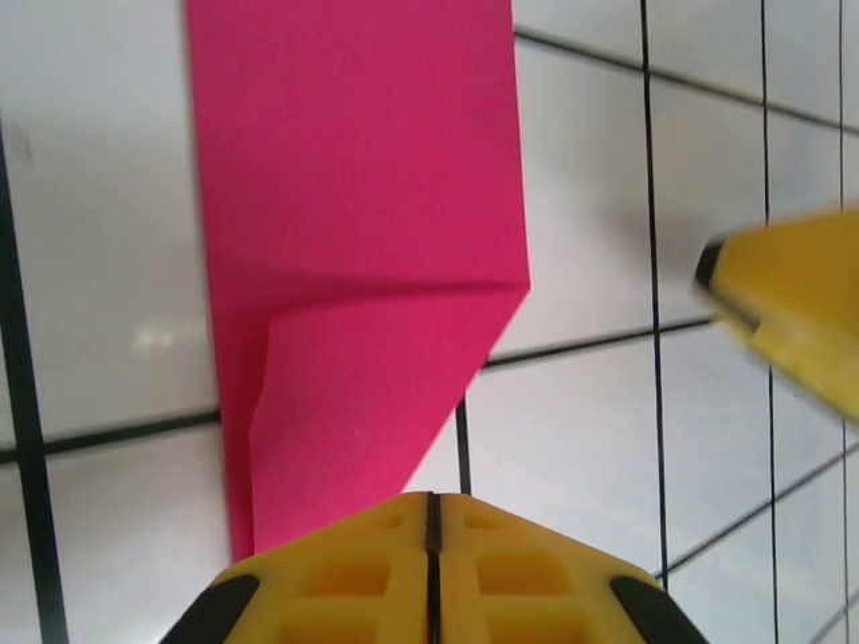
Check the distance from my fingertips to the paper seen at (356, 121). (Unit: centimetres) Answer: 9.5 cm
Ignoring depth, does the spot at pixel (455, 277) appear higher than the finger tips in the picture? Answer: yes
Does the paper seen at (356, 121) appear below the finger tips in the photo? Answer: no
